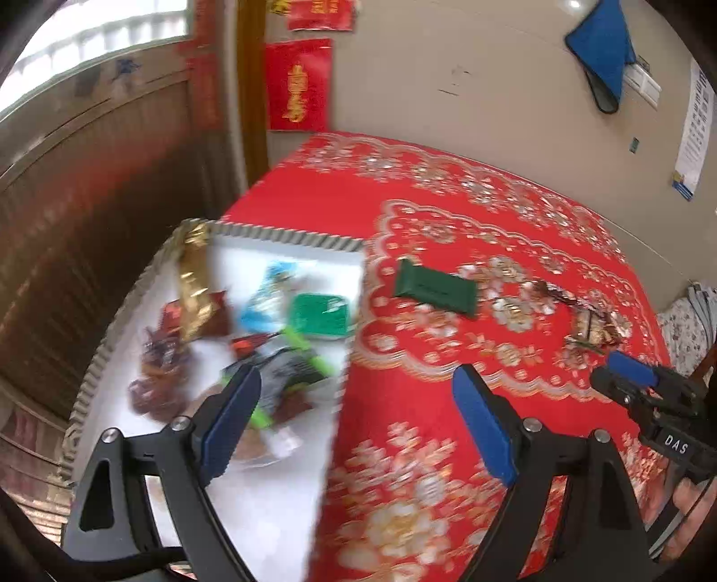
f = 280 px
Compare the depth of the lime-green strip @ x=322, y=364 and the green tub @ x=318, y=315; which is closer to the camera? The lime-green strip
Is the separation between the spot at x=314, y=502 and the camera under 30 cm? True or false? True
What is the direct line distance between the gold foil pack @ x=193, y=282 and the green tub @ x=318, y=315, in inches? 4.4 in
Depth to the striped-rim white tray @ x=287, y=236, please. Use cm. 28.0 cm
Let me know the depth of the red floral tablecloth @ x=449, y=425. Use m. 0.201 m
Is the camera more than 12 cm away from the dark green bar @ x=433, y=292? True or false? True
